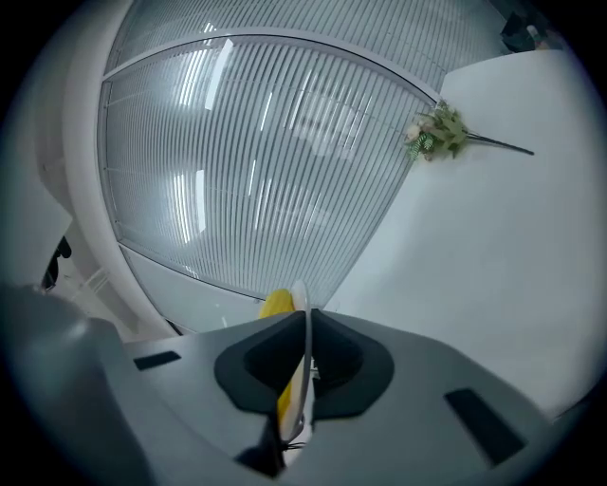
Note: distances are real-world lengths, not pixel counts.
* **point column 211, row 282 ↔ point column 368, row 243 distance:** 84 centimeters
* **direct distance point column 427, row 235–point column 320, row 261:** 41 centimeters
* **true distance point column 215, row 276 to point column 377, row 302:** 77 centimeters
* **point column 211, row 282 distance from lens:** 72 centimeters
